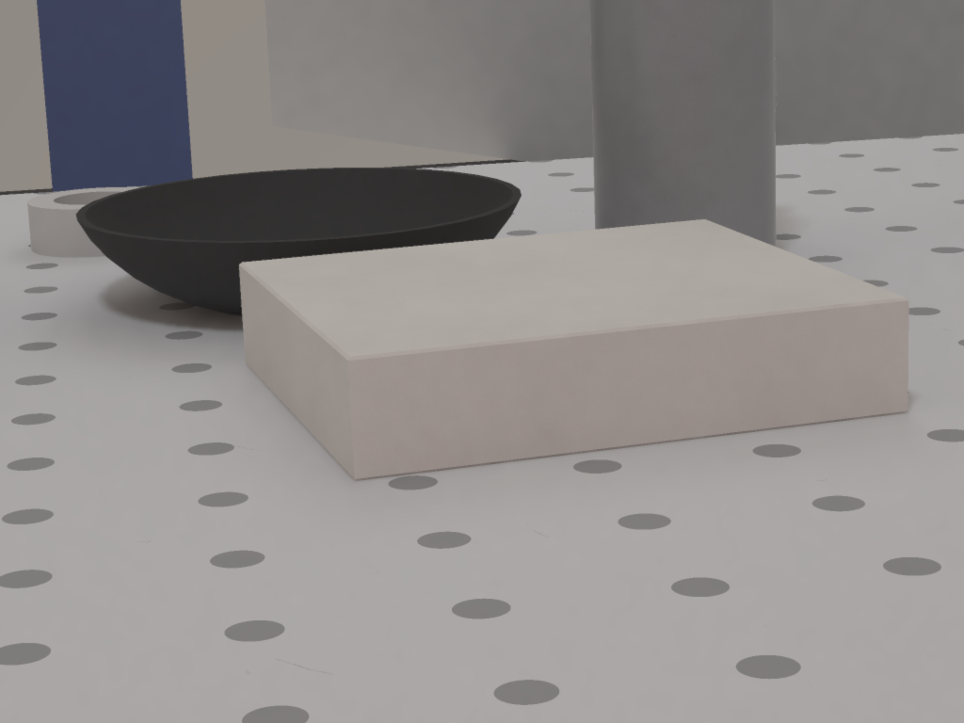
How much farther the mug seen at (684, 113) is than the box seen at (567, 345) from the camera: 199 mm.
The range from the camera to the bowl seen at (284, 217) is 823 mm.
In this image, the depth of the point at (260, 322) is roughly 642 mm.
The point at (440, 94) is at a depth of 5619 mm.
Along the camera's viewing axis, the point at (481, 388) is 550 mm out.
